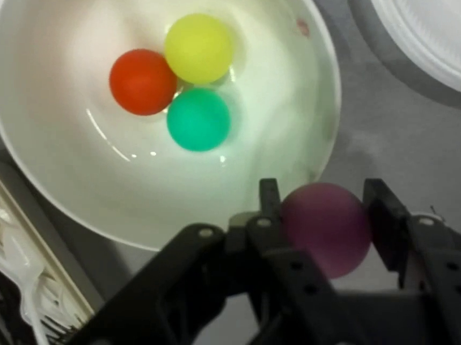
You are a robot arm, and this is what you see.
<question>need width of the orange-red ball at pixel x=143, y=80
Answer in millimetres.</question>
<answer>The orange-red ball at pixel x=143, y=80: about 38 mm.</answer>
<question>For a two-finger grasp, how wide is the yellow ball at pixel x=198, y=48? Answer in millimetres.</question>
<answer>Roughly 39 mm.</answer>
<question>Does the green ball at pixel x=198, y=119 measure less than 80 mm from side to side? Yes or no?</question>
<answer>Yes</answer>
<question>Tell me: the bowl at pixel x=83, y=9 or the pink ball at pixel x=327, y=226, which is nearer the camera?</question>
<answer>It's the pink ball.</answer>
